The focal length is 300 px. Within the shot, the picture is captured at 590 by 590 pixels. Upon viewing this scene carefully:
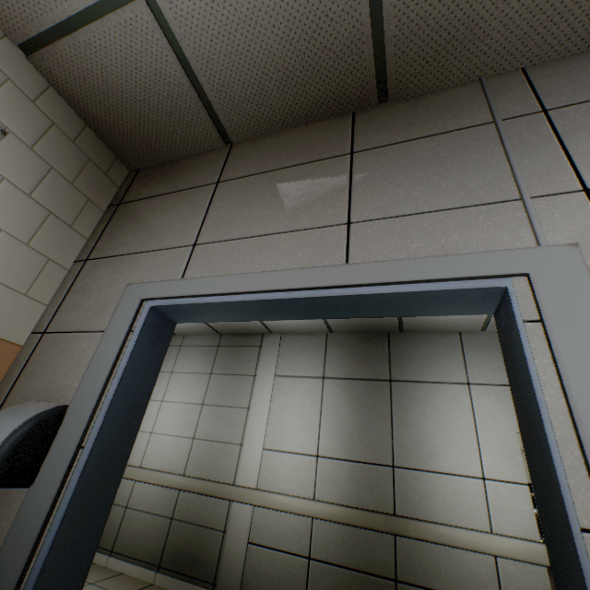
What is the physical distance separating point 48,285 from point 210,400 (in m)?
3.40

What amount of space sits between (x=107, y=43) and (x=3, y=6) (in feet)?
1.62

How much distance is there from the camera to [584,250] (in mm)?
915

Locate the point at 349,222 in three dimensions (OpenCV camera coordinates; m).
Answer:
(0.24, -0.32, 1.29)

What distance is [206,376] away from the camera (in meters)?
4.90

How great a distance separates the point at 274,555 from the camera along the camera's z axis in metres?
3.39

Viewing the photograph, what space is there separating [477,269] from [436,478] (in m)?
3.28

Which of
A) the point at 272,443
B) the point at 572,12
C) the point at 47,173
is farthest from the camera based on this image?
the point at 272,443

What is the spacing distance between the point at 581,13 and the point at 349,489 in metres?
4.18

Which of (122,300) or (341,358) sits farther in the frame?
(341,358)

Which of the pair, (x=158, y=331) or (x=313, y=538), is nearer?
(x=158, y=331)

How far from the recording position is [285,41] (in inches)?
57.7

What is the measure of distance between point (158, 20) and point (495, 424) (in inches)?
178

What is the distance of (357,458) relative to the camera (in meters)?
3.62

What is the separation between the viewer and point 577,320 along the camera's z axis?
810 millimetres

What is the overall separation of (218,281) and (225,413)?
370cm

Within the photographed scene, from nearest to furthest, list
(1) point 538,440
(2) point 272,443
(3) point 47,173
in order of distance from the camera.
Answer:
1. (1) point 538,440
2. (3) point 47,173
3. (2) point 272,443

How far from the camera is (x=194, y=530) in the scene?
12.4 feet

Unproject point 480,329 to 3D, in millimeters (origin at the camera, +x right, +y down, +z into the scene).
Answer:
(2429, 452, 3857)

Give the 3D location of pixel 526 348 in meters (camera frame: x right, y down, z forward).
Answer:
(0.66, 0.15, 0.83)

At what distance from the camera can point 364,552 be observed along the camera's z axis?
10.3ft

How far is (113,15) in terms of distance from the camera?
1.46 m

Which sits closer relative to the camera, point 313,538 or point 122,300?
point 122,300
